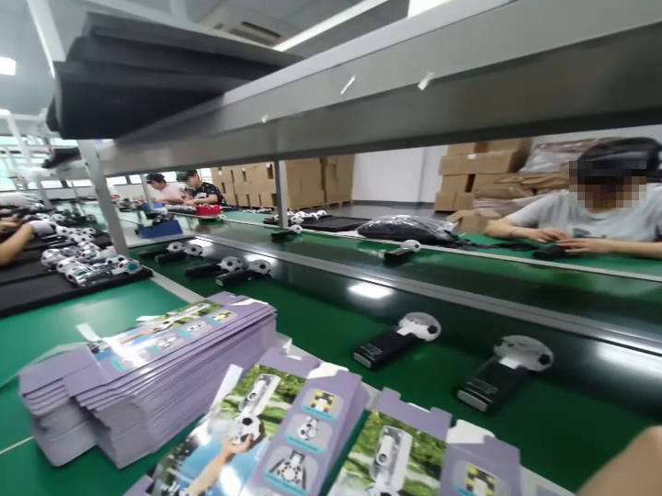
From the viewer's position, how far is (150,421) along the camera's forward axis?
0.27 meters

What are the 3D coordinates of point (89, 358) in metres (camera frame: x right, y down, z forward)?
(-0.310, 0.189, 0.310)

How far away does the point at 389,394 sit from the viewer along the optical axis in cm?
36.5

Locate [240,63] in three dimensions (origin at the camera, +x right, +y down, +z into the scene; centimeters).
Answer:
(-13.7, -36.2, 42.8)

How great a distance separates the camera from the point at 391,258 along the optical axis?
40.46 inches

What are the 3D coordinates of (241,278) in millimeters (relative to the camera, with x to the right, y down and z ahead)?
(-257, 114, 782)

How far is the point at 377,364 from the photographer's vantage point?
43.9 cm

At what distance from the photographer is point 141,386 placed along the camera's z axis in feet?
0.88

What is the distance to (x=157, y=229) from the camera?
134.3 cm

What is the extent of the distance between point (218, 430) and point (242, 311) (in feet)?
0.63

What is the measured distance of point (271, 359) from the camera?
0.40 m

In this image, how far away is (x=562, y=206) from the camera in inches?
52.08

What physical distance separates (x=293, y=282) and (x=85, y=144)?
4.306ft

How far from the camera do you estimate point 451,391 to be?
398 millimetres
